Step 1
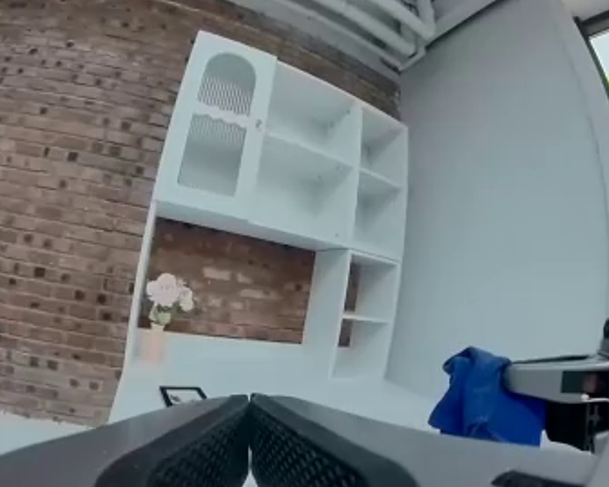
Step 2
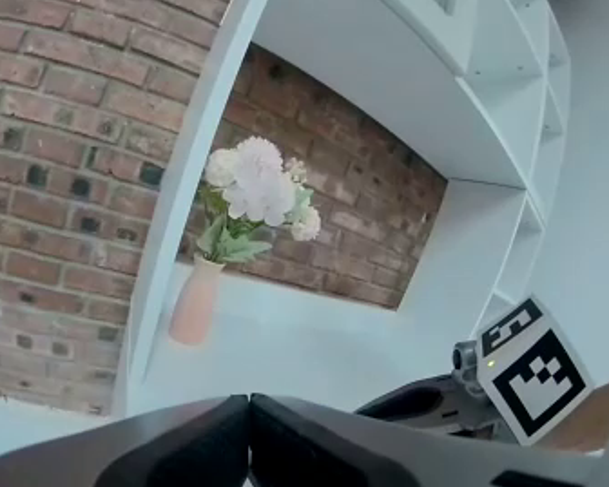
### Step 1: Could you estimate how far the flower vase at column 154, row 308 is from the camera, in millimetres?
737

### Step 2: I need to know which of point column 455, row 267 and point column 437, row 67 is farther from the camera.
point column 455, row 267

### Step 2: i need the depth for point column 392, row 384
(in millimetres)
505

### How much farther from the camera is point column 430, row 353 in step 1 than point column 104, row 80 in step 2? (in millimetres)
931

